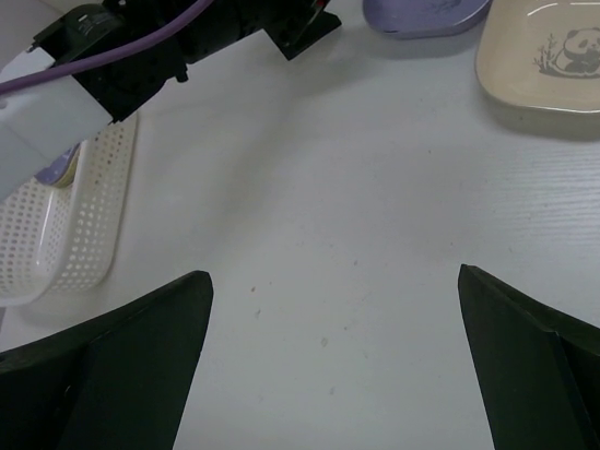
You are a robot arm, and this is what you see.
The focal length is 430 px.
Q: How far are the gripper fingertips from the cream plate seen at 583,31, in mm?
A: 358 mm.
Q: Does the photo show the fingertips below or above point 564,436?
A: Above.
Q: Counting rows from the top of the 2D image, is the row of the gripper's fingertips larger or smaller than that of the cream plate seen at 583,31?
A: Larger.
